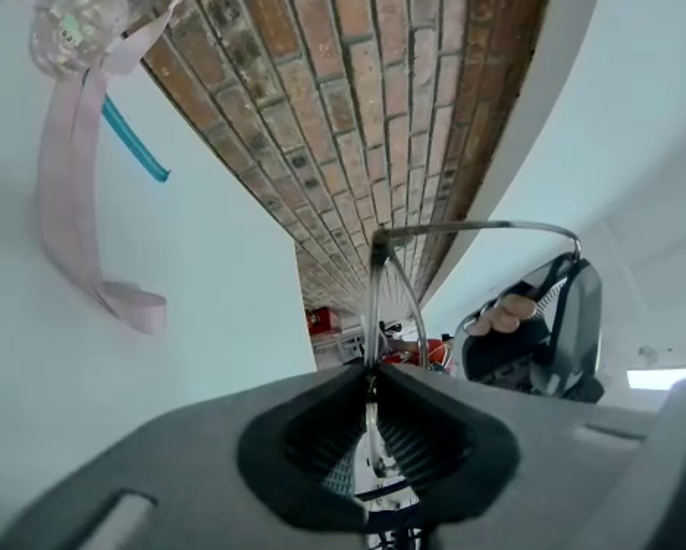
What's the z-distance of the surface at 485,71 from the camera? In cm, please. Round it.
Roughly 31 cm from the viewpoint.
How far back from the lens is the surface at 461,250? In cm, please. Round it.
It's 111 cm away.
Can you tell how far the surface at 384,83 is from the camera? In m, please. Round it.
Around 0.34 m.
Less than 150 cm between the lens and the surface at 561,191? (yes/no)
Yes
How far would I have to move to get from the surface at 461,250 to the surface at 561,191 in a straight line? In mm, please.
~586 mm
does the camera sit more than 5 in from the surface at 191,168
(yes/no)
Yes
